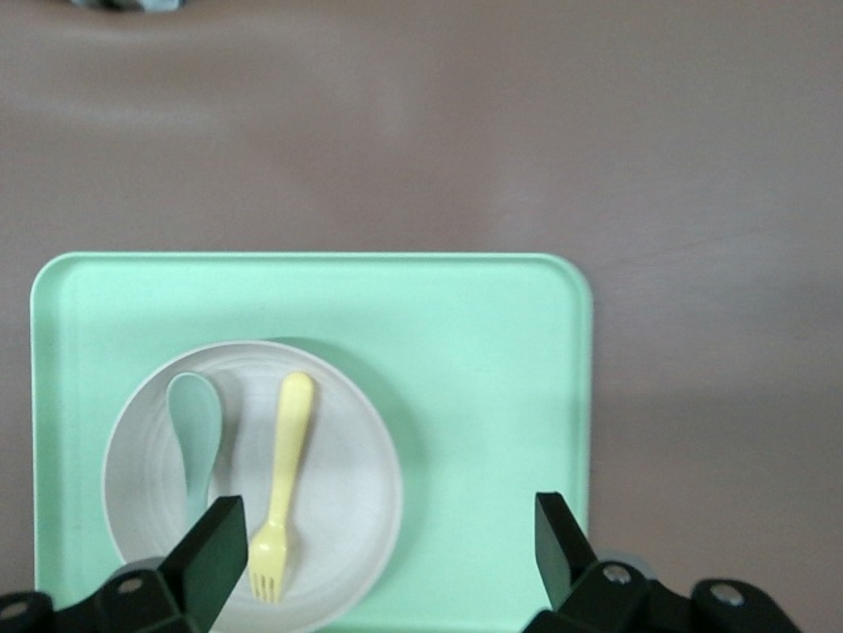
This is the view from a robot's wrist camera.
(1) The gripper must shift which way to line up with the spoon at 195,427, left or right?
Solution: Left
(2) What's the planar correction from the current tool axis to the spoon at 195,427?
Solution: Left by 14.1 cm and down by 3.4 cm
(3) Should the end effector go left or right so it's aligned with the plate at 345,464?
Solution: Left
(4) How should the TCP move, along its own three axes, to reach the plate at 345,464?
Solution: Left by 4.2 cm, down by 6.1 cm and forward by 17.9 cm
